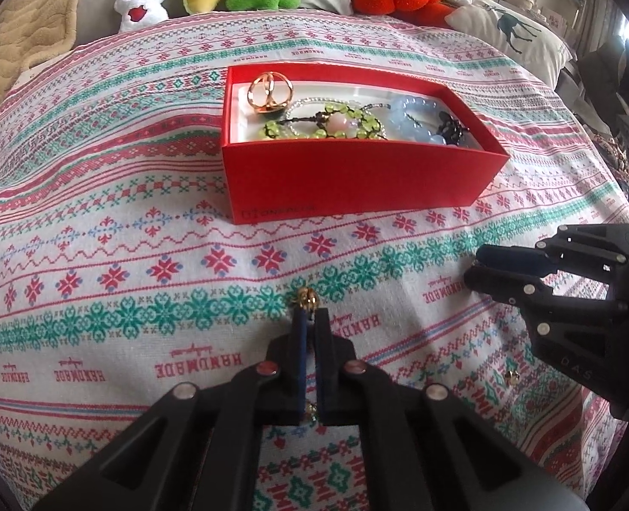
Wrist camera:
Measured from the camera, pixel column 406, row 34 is 33.8 centimetres away.
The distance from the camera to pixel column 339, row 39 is 28.2 centimetres.
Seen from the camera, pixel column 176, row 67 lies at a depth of 22.2 centimetres.
